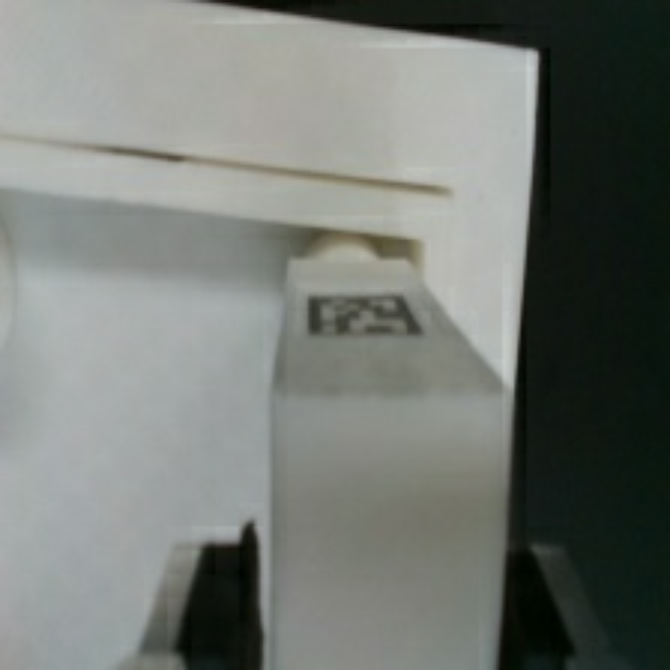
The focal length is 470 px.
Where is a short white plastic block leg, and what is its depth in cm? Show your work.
Pixel: (393, 435)
Endpoints: (273, 465), (506, 465)
Size in the image = 506 − 273 = 233 px
True size ≈ 3.2 cm
Distance from the camera = focal length × true size ÷ size in the image = 470 × 3.2 ÷ 233 = 6.5 cm
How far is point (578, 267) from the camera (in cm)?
15.6
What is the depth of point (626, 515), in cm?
16.8
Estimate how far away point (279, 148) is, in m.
0.118
